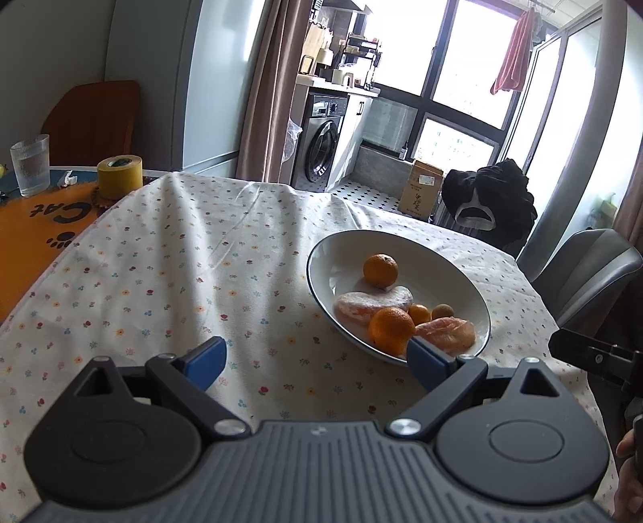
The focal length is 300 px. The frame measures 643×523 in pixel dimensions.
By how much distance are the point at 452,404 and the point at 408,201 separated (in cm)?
250.0

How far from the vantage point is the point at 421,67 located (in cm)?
213.6

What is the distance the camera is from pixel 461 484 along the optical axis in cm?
4.0

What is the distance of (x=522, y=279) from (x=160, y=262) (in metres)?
0.580

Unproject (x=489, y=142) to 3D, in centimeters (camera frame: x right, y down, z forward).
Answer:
(155.3, -113.3, 219.3)

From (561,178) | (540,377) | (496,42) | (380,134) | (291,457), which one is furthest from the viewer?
(380,134)

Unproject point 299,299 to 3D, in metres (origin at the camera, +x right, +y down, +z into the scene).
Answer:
(-0.017, 0.031, 0.293)

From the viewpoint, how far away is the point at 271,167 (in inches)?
50.73

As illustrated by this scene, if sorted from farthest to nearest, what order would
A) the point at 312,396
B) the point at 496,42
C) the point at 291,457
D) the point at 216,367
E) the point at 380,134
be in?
the point at 380,134 → the point at 496,42 → the point at 312,396 → the point at 216,367 → the point at 291,457

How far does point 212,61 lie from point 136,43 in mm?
325

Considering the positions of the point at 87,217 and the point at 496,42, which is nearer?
the point at 87,217

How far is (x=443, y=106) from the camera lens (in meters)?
2.215

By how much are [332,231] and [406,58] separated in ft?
8.740

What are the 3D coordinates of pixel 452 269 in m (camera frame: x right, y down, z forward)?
(0.169, 0.001, 0.346)

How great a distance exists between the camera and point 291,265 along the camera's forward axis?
33.1 centimetres

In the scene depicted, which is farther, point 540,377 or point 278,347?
point 278,347

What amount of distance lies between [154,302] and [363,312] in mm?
195

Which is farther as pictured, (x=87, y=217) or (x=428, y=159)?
(x=428, y=159)

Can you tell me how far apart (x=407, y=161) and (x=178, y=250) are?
8.469ft

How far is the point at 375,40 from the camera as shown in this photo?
2.083m

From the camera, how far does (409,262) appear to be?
0.360m

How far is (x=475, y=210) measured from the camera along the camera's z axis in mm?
1096

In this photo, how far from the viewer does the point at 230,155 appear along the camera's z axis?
1082 millimetres
